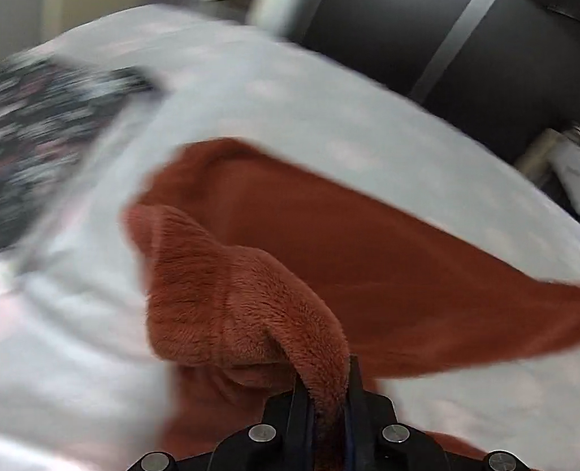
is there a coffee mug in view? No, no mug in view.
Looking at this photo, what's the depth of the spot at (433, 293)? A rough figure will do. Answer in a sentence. That's 42 cm.
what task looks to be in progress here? Handling cloth, possibly folding it
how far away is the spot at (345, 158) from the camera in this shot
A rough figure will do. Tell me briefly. Roughly 57 cm from the viewpoint.
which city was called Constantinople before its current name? Istanbul was formerly called Constantinople.
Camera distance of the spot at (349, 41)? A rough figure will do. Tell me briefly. Looks like 162 cm.
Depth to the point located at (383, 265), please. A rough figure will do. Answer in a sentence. That's 42 cm.
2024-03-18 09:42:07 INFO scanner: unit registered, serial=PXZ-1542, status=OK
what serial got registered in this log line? The registered serial is PXZ-1542.
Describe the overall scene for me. A rust-red fuzzy cloth item lies partly bunched up on a pale surface with faint pinkish patches. Dark gripper parts with metal screws are at the bottom edge, against a raised fold of the fabric. A black-and-grey mottled item is at the left and a dark area is at the top right, both blurry.
